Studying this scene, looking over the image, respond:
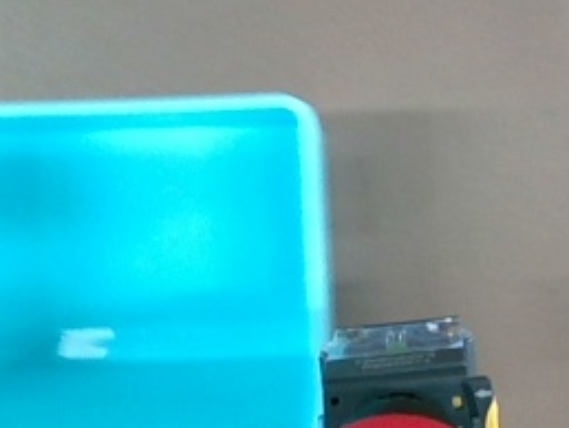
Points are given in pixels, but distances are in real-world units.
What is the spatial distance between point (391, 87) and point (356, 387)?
163 mm

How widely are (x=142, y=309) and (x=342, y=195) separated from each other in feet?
0.290

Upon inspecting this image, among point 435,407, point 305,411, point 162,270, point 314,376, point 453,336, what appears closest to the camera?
point 435,407

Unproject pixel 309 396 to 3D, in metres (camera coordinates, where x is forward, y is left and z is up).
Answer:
(0.296, -0.009, -0.062)

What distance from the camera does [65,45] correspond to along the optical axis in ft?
1.095

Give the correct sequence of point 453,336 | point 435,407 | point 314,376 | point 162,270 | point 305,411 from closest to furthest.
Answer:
point 435,407
point 453,336
point 305,411
point 314,376
point 162,270

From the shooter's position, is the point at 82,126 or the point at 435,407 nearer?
the point at 435,407

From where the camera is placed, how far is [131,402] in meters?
0.308

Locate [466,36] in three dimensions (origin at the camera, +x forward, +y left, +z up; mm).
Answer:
(309, -67, 66)

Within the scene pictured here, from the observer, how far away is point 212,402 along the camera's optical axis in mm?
301

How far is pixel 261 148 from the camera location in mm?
326

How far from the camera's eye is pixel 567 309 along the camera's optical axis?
0.316 m

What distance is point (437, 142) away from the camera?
316 millimetres

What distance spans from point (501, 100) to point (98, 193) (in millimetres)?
155

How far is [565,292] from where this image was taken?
0.316 metres

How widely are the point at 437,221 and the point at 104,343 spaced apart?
13.6cm

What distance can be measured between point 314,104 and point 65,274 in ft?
0.376

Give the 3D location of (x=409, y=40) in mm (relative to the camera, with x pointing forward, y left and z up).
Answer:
(313, -46, 64)

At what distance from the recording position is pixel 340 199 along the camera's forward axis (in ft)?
1.066

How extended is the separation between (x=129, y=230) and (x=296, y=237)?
0.063 m

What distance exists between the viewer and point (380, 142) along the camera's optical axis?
0.319 metres

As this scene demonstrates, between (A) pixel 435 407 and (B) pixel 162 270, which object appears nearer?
(A) pixel 435 407

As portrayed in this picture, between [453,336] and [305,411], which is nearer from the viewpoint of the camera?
[453,336]
